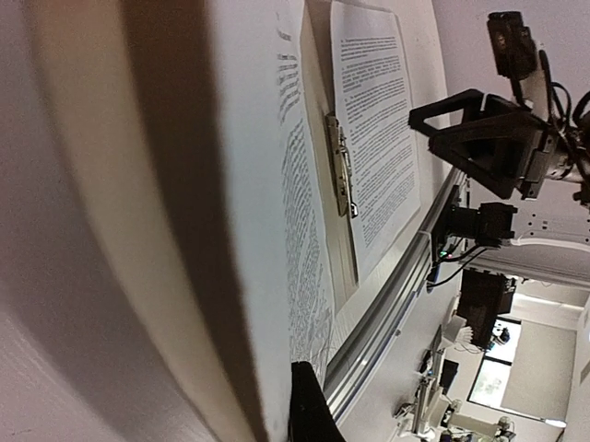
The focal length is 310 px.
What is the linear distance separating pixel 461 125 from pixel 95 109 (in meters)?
0.231

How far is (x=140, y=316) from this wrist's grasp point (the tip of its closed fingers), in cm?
10.6

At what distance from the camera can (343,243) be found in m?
0.312

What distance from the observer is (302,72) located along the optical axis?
232 millimetres

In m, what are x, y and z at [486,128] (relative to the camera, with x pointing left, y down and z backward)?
(-0.144, -0.063, -0.188)

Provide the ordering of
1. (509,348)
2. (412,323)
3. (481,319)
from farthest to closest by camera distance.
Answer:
1. (509,348)
2. (481,319)
3. (412,323)

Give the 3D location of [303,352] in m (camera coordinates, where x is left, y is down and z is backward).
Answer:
(-0.017, 0.133, -0.288)

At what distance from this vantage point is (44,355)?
11.6 cm

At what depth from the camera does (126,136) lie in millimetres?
141

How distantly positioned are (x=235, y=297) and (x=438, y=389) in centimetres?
107.3

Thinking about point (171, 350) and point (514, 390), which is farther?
point (514, 390)

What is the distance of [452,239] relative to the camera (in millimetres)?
612

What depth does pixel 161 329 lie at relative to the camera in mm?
171

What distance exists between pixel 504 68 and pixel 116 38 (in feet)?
0.897

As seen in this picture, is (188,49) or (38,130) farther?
(188,49)

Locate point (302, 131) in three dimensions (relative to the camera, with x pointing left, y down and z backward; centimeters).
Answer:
(-1.3, -6.7, -24.1)

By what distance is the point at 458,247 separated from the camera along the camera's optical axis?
0.664m

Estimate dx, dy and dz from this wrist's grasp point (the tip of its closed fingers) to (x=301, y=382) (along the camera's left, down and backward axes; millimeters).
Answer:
(-5, -7, 16)

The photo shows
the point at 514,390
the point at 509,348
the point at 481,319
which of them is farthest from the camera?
the point at 509,348

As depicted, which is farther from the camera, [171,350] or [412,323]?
[412,323]

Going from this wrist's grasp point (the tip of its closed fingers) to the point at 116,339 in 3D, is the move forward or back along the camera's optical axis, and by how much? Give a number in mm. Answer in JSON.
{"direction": "forward", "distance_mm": 55}

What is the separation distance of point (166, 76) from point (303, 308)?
0.218 meters

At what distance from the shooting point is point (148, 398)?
165 mm

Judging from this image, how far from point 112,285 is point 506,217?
0.608m

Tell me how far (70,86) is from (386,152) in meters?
0.333

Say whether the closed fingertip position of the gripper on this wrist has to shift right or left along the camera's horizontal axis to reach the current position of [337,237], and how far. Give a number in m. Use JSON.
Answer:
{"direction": "right", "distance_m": 0.051}

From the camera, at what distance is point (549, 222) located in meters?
0.425
